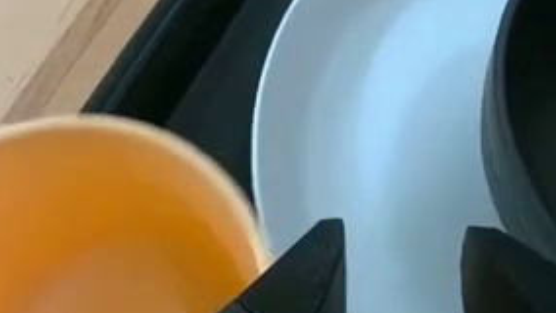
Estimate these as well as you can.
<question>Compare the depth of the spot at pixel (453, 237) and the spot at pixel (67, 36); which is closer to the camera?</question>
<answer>the spot at pixel (453, 237)</answer>
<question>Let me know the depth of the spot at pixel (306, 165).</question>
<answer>22.9 centimeters</answer>
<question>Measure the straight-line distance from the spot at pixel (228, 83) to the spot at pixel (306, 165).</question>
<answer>4.9 centimeters</answer>
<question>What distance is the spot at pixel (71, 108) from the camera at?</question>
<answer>24.9 centimeters</answer>
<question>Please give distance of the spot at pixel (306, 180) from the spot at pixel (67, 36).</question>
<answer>11.5 centimeters</answer>
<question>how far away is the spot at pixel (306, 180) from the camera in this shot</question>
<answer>22.7 centimeters</answer>
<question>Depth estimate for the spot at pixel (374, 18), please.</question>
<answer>25.1 centimeters</answer>
